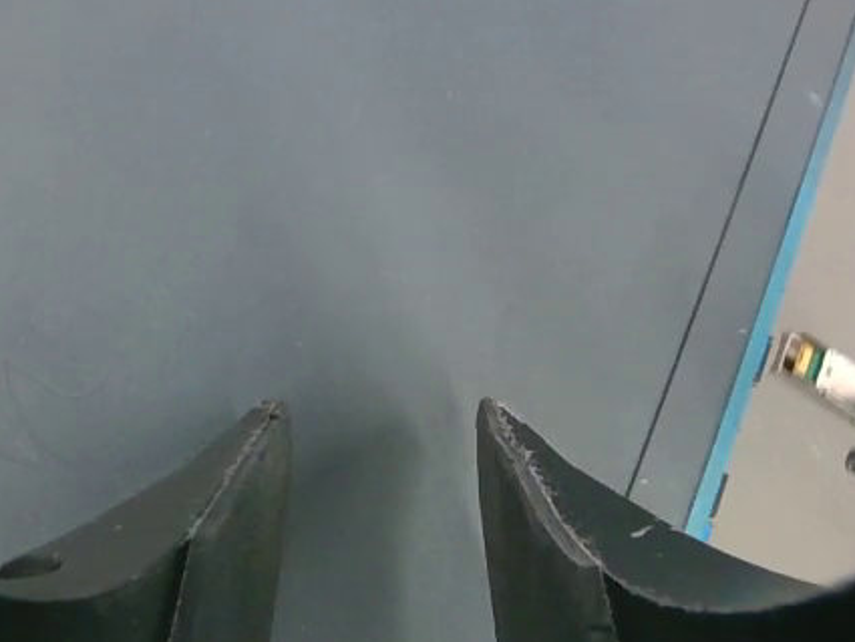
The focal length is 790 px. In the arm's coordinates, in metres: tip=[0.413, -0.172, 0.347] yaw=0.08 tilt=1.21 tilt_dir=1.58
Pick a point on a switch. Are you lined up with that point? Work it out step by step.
Switch: at (841, 375)
Spot straight below the gripper: (365, 437)
Gap right in the image ≈ 0.149 m
Gap up in the image ≈ 0.029 m
Image right, in the arm's axes = (cos(yaw), sin(yaw)) = (cos(0.08), sin(0.08)) = (0.997, 0.080)
Image up, in the arm's axes = (-sin(yaw), cos(yaw)) = (-0.080, 0.997)
Move = gap right × image right + gap up × image up = 0.149 × (0.997, 0.080) + 0.029 × (-0.080, 0.997) = (0.146, 0.041) m
Target = tip + move = (0.413, -0.172) + (0.146, 0.041) = (0.559, -0.131) m
Distance to move = √(0.146² + 0.041²) = 0.152 m
Lined up (within 0.02 m)? 0.152 ≥ 0.02, so no
